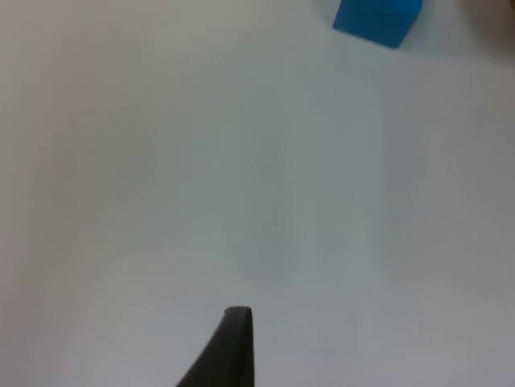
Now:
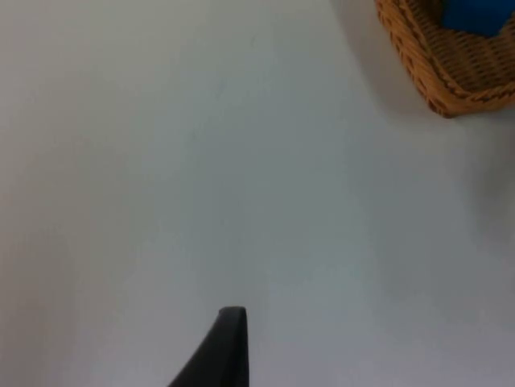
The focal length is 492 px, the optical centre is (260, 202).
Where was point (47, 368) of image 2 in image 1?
[65, 281]
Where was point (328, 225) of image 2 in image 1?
[391, 161]
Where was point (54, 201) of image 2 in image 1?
[82, 96]
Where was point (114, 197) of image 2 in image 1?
[150, 100]
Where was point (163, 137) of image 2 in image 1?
[211, 35]
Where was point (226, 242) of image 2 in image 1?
[272, 167]
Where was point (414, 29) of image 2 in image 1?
out of view
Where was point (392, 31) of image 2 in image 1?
out of view
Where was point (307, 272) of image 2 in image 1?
[360, 213]
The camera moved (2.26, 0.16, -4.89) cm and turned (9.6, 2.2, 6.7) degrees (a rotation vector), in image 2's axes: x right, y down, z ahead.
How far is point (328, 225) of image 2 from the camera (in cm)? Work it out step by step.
Same point in image 1: (391, 161)
Lens distortion: small
Corrected for the turn = (391, 161) rotated by (-9.6, -2.2, -6.7) degrees = (370, 230)
Shift in x = 370 − 328 = 42 px
Pixels from centre = 370 − 260 = 110 px
Depth = (focal length × move right − pixels from centre × move ahead) ÷ shift = (492 × 2.26 − 110 × (-4.89)) ÷ 42 = (1111.92 − (-537.9)) ÷ 42 = 1649.82 ÷ 42 = 39.3 cm
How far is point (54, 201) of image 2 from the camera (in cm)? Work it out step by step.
Same point in image 1: (82, 96)
Lens distortion: small
Corrected for the turn = (82, 96) rotated by (-9.6, -2.2, -6.7) degrees = (57, 201)
Shift in x = 57 − 54 = 3 px, too small to triangulate
Depth ≈ 39.5 cm
